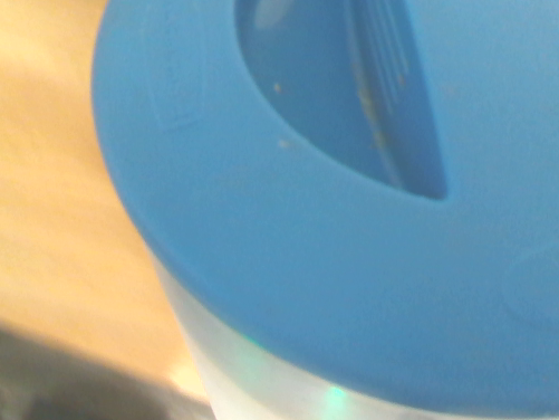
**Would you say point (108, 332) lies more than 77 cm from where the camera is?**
Nope

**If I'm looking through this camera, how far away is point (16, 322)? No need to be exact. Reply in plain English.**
From the lens, point (16, 322) is about 39 cm away.

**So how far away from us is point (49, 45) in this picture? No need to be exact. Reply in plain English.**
Seen from the camera, point (49, 45) lies at a depth of 40 cm.

